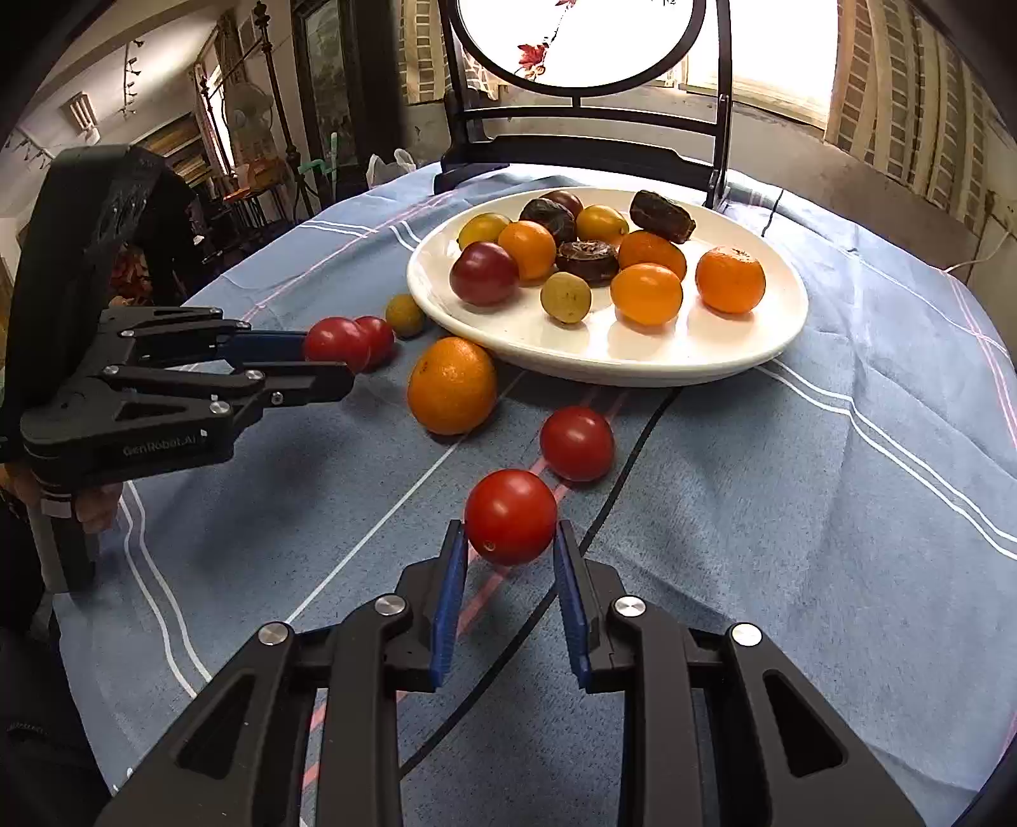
Does the cloth @ [827, 495] or the white plate @ [704, 345] sit farther from the camera?

The white plate

Does the orange @ [453, 383] fit in 6 cm of space side to side?

Yes

